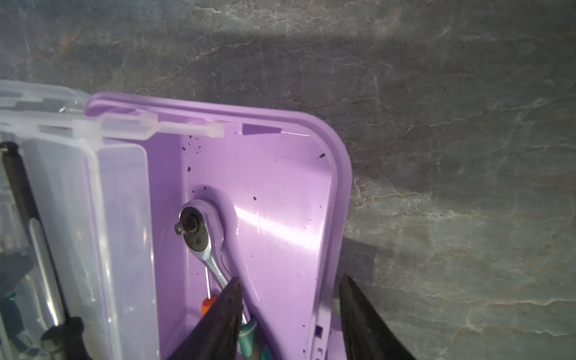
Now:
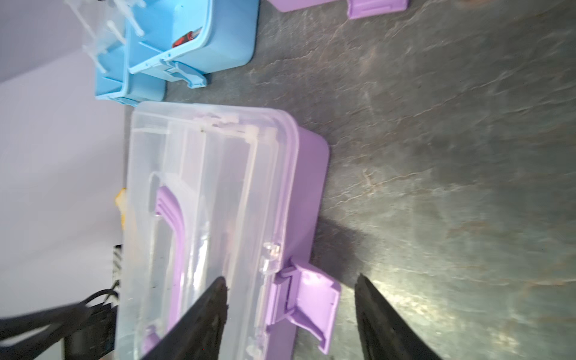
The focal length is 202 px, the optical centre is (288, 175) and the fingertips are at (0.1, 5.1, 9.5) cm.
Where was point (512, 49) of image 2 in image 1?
[556, 74]
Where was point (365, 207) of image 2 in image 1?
[351, 221]
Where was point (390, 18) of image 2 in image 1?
out of view
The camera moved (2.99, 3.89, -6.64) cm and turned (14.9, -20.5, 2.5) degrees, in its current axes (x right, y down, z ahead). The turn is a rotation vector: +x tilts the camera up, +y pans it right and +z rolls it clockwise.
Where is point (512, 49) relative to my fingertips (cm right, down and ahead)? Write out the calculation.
Same point in image 1: (556, 74)
Lens distortion: small
With the camera's turn undone = (556, 74) rotated by (-14.9, 20.5, -2.5) degrees = (842, 51)
Parallax in x = 842 - 512 = 330 px
Pixels from centre = 842 - 288 = 554 px
Depth = (focal length * move right - pixels from centre * move ahead) / parallax = (202 * 2.99 - 554 * (-6.64)) / 330 = (603.98 - (-3678.56)) / 330 = 4282.54 / 330 = 13.0 cm
Right of the camera: about 14.5 cm
Down from the camera: about -7.6 cm
Offset = (right, down, depth) - fingertips = (14.5, -7.6, 13.0) - (0.1, 5.1, 9.5) = (14.4, -12.7, 3.5) cm
Is that point where the fingertips would close? no
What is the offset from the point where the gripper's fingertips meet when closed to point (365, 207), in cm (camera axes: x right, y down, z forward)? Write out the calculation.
Same point in image 1: (351, 221)
Lens distortion: small
With the camera's turn undone = (351, 221) rotated by (-14.9, 20.5, -2.5) degrees = (464, 294)
Parallax in x = 464 - 365 = 99 px
Pixels from centre = 464 - 288 = 176 px
Depth = (focal length * move right - pixels from centre * move ahead) / parallax = (202 * 2.99 - 176 * (-6.64)) / 99 = (603.98 - (-1168.64)) / 99 = 1772.62 / 99 = 17.9 cm
Right of the camera: about 6.8 cm
Down from the camera: about 2.6 cm
Offset = (right, down, depth) - fingertips = (6.8, 2.6, 17.9) - (0.1, 5.1, 9.5) = (6.7, -2.5, 8.4) cm
Is that point where the fingertips would close? no
